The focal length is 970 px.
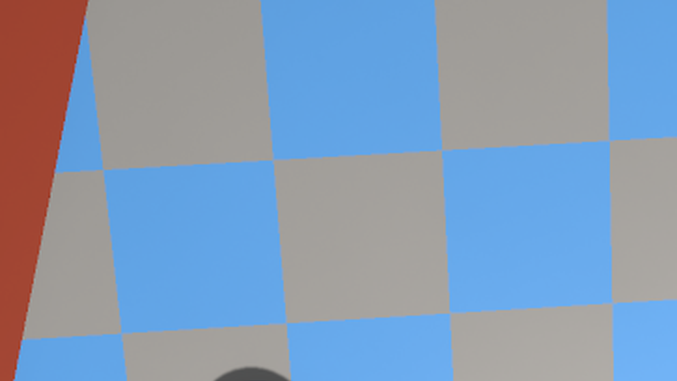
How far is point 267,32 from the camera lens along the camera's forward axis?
7.84 inches

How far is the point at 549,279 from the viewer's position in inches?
8.04

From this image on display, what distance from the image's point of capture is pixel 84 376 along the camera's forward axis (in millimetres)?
212

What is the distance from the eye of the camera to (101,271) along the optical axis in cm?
20.8

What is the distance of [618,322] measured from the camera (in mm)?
205

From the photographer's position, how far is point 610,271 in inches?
8.00

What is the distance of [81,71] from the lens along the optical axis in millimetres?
202

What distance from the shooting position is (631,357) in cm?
20.6

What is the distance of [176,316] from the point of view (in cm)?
20.9
